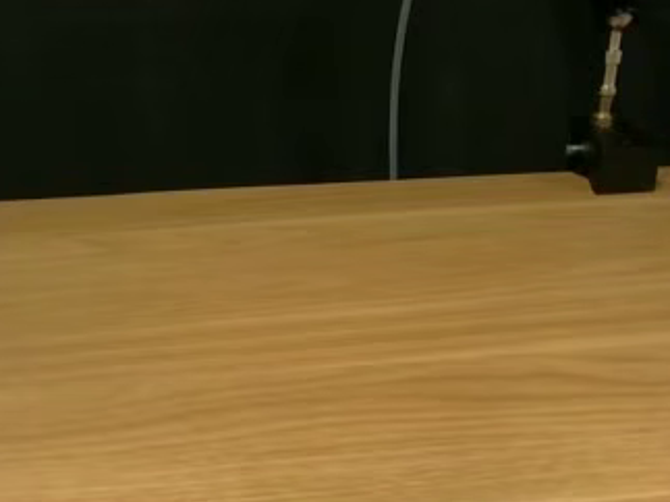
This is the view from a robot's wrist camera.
Q: I want to know how far the surface at <158, 376> is from the camera.
[1] 15 in [2] 24 in
A: 1
Q: Give me the depth of the surface at <339, 368>.
[1] 11 in [2] 23 in [3] 34 in [4] 16 in
A: 4
Q: How far away from the viewer does the surface at <69, 463> sit?
[1] 39 in [2] 23 in [3] 13 in
A: 3
Q: What's the z-distance of the surface at <204, 175> from the camera?
[1] 12 in [2] 18 in [3] 28 in
A: 3
Q: I want to know how far the surface at <144, 374> is from the camera.
[1] 4 in [2] 2 in [3] 8 in [4] 15 in
A: 4
Q: If I'm looking through this camera, how far away is the surface at <359, 88>?
[1] 52 in [2] 27 in [3] 14 in
A: 2
Q: how far between the surface at <359, 88> and the surface at <69, 463>
[1] 17 in [2] 5 in [3] 3 in [4] 9 in
A: 1
Q: Estimate how far from the lens the surface at <3, 484> is.
[1] 13 in [2] 50 in [3] 25 in [4] 98 in
A: 1
